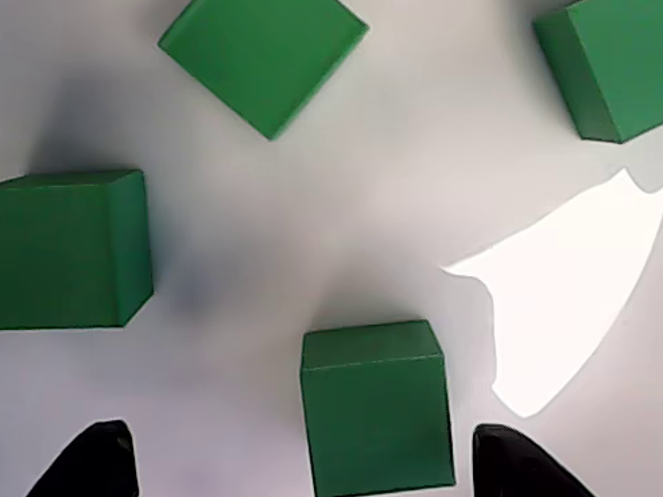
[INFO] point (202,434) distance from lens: 13 cm.
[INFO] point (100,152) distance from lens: 12 cm.
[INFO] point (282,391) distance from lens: 13 cm.
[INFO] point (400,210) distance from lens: 13 cm.
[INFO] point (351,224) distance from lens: 13 cm.
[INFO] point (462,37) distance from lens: 12 cm.
